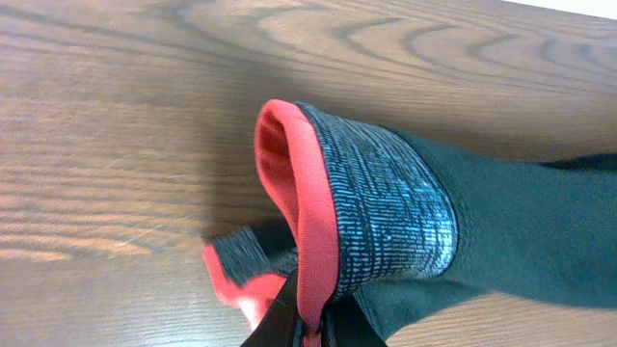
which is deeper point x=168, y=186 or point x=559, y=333 point x=559, y=333
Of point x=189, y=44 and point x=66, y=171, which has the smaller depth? point x=66, y=171
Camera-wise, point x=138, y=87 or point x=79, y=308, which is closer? point x=79, y=308
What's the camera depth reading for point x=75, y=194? 27.0 centimeters
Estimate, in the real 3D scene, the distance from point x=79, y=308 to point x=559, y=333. 49.1 centimeters
